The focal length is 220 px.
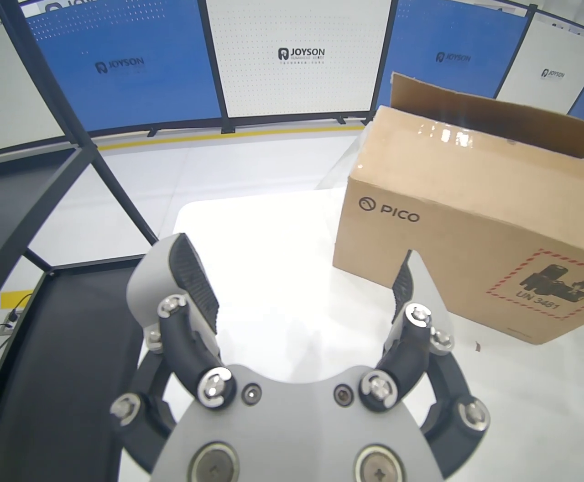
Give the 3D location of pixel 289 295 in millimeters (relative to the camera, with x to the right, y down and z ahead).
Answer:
(-14, 79, 318)

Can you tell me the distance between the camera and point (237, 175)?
1.688 m

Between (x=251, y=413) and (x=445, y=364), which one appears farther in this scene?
(x=445, y=364)

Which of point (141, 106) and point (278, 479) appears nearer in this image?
point (278, 479)

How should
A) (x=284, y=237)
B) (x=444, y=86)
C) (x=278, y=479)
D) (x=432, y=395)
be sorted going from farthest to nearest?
(x=444, y=86), (x=284, y=237), (x=432, y=395), (x=278, y=479)

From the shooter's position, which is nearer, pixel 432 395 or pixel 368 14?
pixel 432 395

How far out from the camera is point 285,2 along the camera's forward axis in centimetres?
153.9

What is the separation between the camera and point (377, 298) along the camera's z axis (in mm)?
315

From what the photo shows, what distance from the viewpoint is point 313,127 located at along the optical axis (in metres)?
2.255

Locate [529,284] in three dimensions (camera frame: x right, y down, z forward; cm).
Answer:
(23.4, 4.5, 20.4)

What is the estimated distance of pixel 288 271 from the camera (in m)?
0.344

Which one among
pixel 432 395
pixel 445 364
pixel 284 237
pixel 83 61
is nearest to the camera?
pixel 445 364

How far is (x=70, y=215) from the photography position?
4.534 feet

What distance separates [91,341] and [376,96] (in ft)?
8.798

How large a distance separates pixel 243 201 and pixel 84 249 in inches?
53.02

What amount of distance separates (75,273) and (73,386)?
0.340m

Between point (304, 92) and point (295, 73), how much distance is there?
18.4cm

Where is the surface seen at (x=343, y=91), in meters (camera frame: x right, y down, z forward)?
(0.432, -1.464, 2.085)

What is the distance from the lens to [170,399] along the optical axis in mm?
232

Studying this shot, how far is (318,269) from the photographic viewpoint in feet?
1.137

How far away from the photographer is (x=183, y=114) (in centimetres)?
204.1

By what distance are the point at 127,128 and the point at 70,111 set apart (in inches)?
90.08

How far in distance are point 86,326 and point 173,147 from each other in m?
1.959
